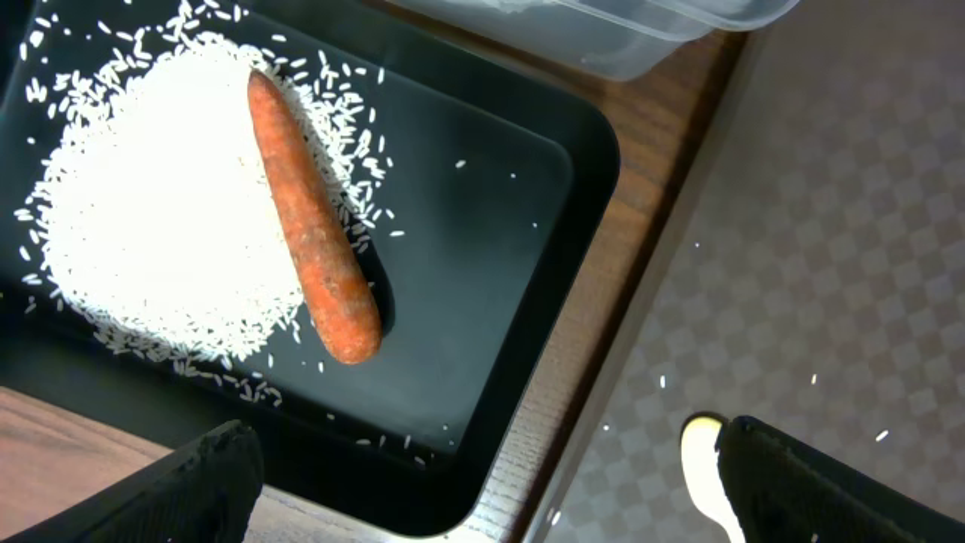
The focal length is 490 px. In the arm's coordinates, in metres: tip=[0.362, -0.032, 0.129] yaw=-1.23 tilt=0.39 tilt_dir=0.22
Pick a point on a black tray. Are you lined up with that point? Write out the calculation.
Black tray: at (474, 276)
Where the gripper would land: (469, 325)
Gap right in the picture: about 0.002 m
Gap up in the picture: about 0.023 m
Picture right, in the arm's axes = (cos(yaw), sin(yaw)) = (cos(-1.23), sin(-1.23)) = (0.334, -0.942)
Picture up, in the arm's axes = (-sin(yaw), cos(yaw)) = (0.942, 0.334)
Move = gap right * picture right + gap up * picture up = 0.002 * (0.334, -0.942) + 0.023 * (0.942, 0.334) = (0.022, 0.006) m
Goal = tip + move = (0.362, -0.032) + (0.022, 0.006) = (0.384, -0.026) m
Distance to move = sqrt(0.022^2 + 0.006^2) = 0.023 m
Lined up (within 0.02 m)? 0.023 >= 0.02, so no
